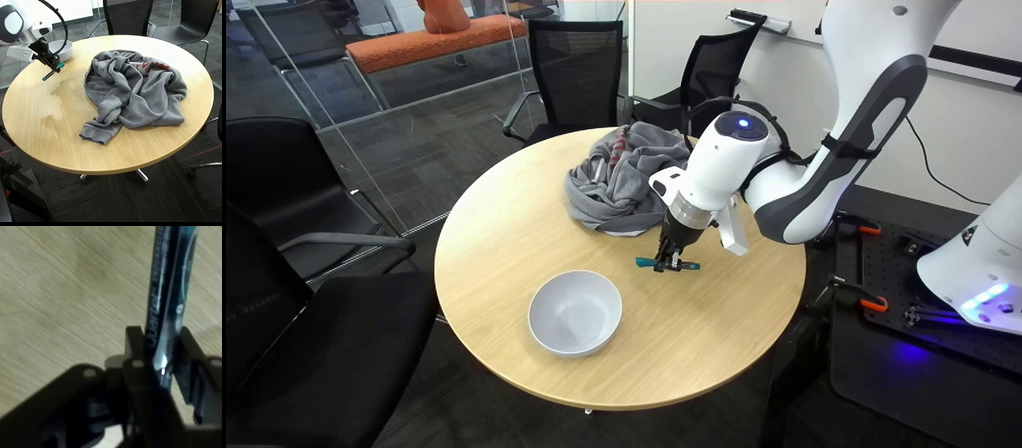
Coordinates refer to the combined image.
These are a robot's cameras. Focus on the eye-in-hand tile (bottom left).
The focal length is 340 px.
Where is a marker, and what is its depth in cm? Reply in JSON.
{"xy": [172, 264], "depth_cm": 12.8}
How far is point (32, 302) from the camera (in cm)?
20.6
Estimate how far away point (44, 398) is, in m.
0.105
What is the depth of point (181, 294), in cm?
13.5
